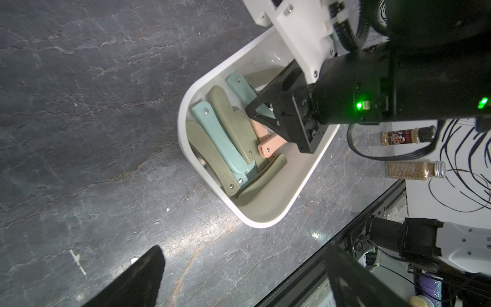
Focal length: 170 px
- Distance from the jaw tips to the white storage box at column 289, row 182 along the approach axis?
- 129 millimetres
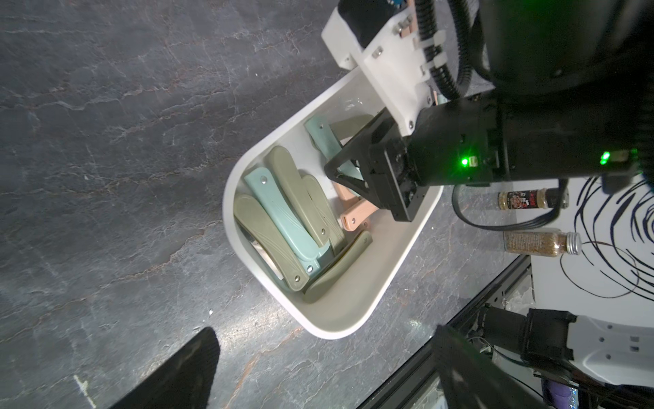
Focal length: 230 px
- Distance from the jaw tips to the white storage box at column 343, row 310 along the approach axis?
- 85 millimetres
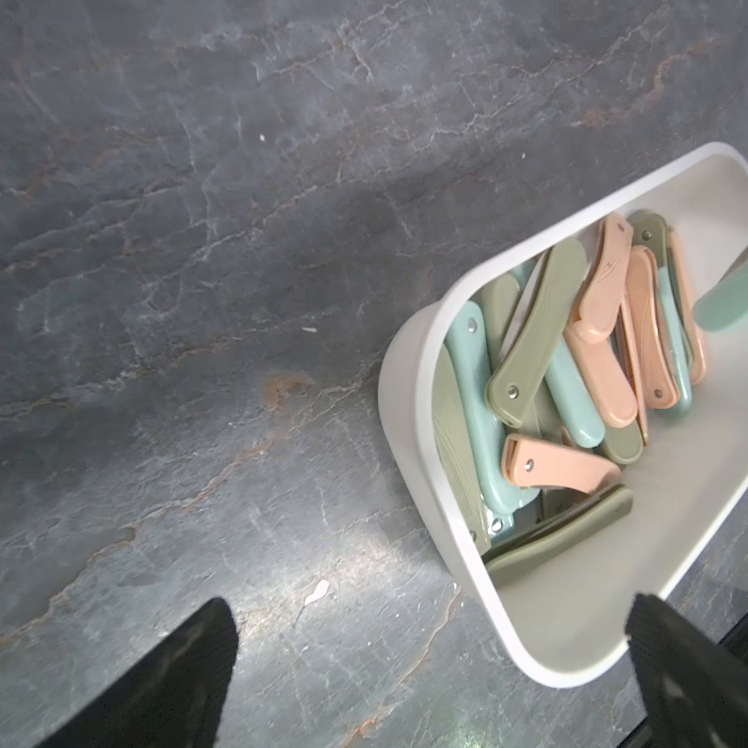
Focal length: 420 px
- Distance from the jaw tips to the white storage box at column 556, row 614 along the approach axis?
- 63 millimetres
